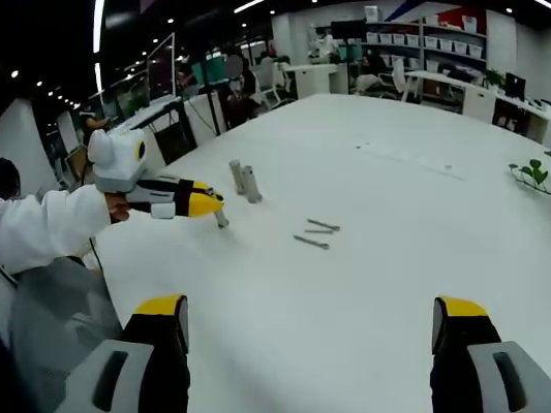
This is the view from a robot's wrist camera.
Prompt: What's the length of the vector from the cotter pins @ (x=313, y=243) to the point at (x=381, y=331), in cm? No need to be exact.
Response: The cotter pins @ (x=313, y=243) and the point at (x=381, y=331) are 15 cm apart.

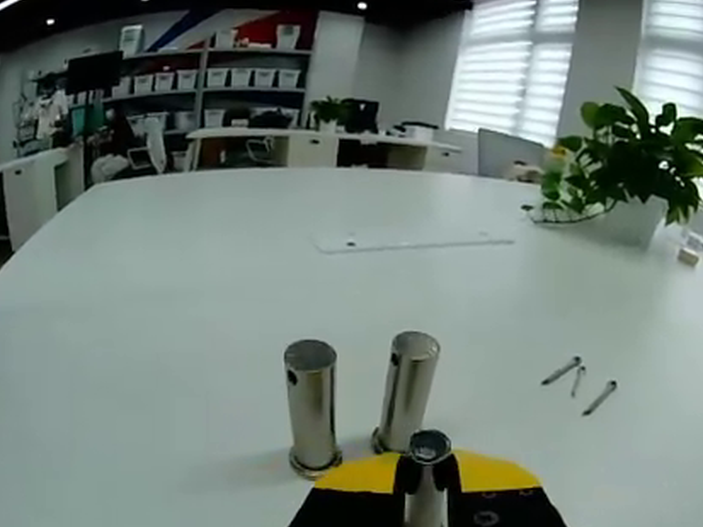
Prompt: What's the length of the vector from the held pin @ (x=429, y=481) to the cotter pins @ (x=601, y=396), in cm? No need to be exact.
Response: The held pin @ (x=429, y=481) and the cotter pins @ (x=601, y=396) are 18 cm apart.

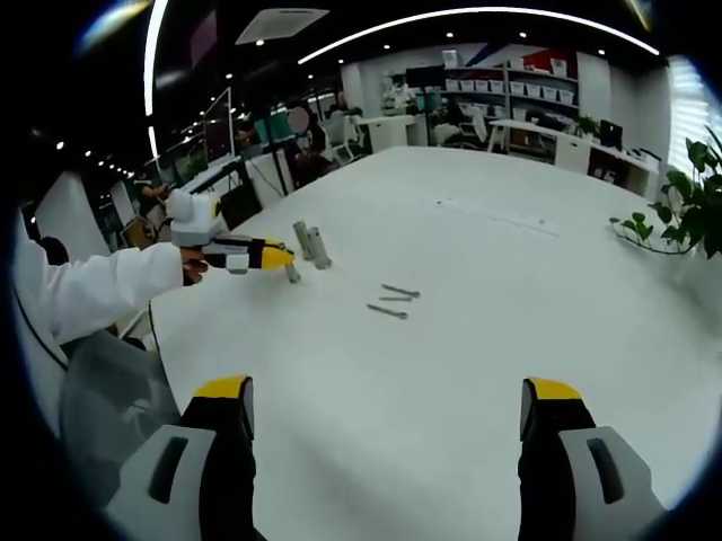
Prompt: What's the length of the vector from the free pins @ (x=318, y=249) to the cotter pins @ (x=396, y=299), in cm? No need to be exact.
Response: The free pins @ (x=318, y=249) and the cotter pins @ (x=396, y=299) are 14 cm apart.

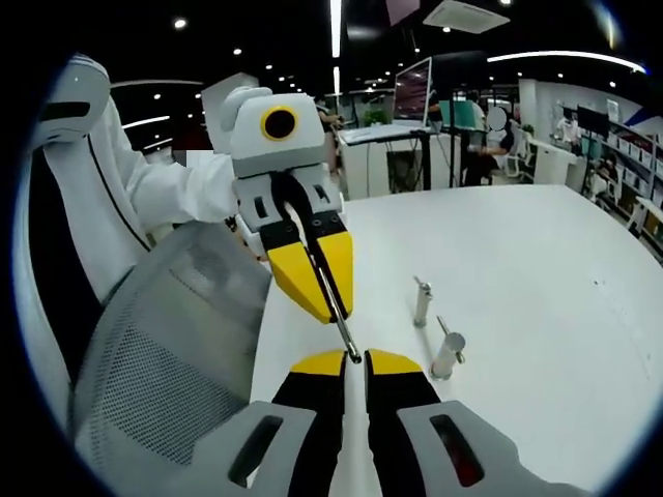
Prompt: What's the length of the vector from the point at (x=379, y=225) to the point at (x=395, y=368), in cm? No need to be exact.
Response: The point at (x=379, y=225) and the point at (x=395, y=368) are 40 cm apart.

